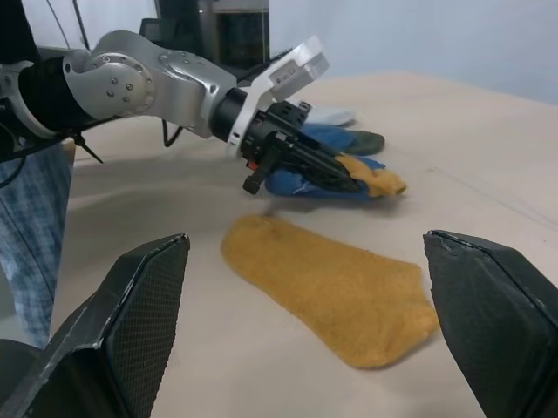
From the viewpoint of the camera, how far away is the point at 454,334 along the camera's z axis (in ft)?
0.272

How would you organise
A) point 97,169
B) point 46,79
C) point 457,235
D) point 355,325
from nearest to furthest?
point 457,235, point 355,325, point 46,79, point 97,169

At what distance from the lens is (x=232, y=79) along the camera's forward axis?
307 mm

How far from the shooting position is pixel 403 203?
32.0 centimetres

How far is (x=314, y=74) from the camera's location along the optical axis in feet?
0.916

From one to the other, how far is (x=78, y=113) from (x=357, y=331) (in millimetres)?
280

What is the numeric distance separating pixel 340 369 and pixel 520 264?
132mm

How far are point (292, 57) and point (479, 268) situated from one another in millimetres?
240

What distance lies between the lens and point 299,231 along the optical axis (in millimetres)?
280

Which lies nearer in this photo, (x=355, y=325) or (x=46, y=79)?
(x=355, y=325)

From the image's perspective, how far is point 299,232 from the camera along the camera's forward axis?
27.9 centimetres

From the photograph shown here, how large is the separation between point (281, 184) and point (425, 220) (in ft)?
0.428

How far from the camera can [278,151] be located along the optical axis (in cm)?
28.8

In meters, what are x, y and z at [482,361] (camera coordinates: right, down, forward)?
(0.044, 0.033, 0.072)

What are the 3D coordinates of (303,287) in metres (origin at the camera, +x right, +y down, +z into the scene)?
(0.020, 0.053, 0.228)

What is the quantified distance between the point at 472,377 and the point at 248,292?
167 mm

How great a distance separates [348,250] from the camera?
0.258m

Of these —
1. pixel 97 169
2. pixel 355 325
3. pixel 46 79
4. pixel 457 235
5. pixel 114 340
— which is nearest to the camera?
pixel 114 340

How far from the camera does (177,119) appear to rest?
0.305 m

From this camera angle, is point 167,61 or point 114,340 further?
point 167,61

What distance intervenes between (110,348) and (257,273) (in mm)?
186

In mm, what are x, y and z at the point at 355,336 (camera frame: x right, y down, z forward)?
(46, 73, 194)
